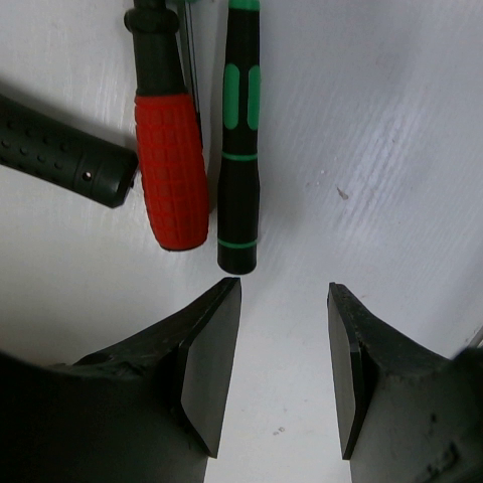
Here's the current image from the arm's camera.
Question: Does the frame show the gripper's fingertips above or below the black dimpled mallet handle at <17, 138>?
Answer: below

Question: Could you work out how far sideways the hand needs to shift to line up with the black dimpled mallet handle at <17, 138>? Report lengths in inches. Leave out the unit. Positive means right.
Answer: -3.4

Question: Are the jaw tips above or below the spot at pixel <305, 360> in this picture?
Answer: above

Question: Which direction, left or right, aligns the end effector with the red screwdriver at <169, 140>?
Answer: left

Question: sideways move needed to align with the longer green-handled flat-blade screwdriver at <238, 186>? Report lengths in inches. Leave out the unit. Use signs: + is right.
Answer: -0.6

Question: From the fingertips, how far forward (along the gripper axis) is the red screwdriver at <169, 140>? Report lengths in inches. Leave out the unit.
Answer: 1.1

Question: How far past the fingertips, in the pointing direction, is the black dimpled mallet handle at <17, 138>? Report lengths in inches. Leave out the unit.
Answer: 1.0

